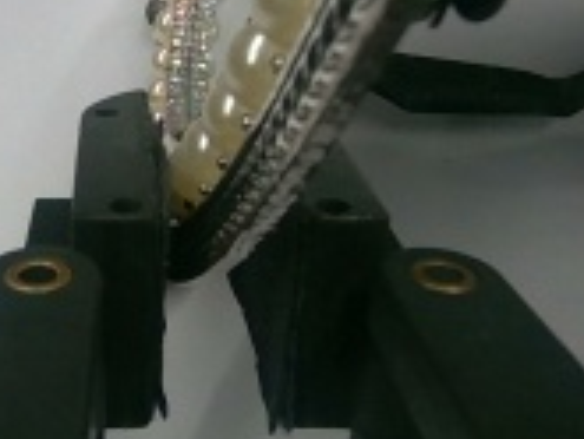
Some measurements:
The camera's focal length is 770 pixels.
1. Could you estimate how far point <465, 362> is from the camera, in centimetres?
Approx. 7.1 centimetres
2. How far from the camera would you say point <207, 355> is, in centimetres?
Approx. 13.0 centimetres
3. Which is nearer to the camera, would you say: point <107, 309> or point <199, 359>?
Point <107, 309>
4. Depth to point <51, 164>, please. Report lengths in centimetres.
Approx. 15.3 centimetres
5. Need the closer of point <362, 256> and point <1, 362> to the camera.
Point <1, 362>
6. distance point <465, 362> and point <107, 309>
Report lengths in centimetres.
Approx. 3.8 centimetres
